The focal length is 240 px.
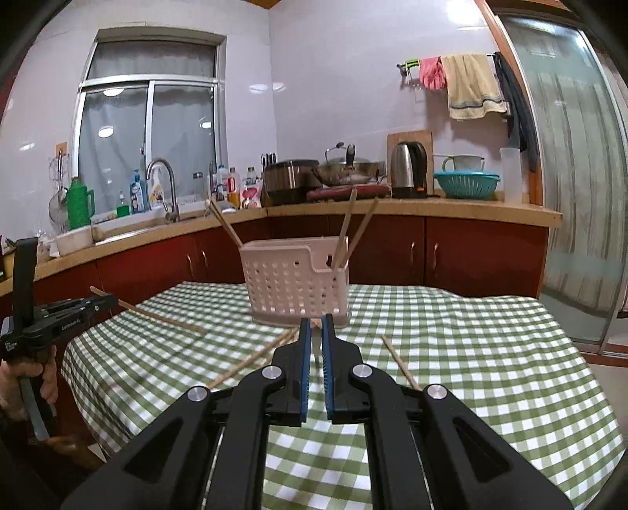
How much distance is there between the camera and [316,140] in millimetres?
1480

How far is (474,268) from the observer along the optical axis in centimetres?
56.7

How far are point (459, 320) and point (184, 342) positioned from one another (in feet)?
1.629

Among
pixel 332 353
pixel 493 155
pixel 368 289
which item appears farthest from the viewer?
pixel 493 155

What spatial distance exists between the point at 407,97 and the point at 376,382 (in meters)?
1.393

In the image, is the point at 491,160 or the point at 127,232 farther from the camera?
the point at 127,232

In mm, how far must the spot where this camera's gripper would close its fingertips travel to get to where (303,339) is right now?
32

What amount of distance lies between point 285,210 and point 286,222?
54mm

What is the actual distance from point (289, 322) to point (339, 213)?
50.6cm

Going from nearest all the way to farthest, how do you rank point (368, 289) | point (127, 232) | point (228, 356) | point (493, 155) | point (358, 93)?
1. point (228, 356)
2. point (368, 289)
3. point (493, 155)
4. point (127, 232)
5. point (358, 93)

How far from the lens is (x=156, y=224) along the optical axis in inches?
45.95

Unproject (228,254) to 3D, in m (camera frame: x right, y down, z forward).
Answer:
(-0.369, -0.047, 0.973)

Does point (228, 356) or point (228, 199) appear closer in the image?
point (228, 356)

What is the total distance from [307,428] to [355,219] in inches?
26.64

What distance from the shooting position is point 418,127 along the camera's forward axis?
40.28 inches

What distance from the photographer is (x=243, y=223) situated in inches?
39.92

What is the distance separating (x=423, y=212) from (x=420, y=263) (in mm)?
155

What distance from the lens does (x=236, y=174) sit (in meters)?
1.356

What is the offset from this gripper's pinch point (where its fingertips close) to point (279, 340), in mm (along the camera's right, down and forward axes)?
(-60, 86, 247)

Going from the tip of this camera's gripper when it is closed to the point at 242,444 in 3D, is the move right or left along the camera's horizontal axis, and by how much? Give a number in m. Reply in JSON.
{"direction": "left", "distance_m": 0.019}

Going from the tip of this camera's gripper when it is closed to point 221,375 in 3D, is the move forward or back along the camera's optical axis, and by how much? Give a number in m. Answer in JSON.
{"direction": "forward", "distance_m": 0.163}

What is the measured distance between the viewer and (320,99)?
135.3 centimetres

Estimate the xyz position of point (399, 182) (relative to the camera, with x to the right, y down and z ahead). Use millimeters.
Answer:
(322, -319, 853)

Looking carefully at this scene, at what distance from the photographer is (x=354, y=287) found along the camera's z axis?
23.57 inches

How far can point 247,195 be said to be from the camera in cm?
132.4

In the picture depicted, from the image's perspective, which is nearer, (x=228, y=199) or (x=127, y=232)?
(x=127, y=232)

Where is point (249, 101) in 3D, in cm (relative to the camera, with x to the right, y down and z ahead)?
(-51.1, -125.7, 148.7)
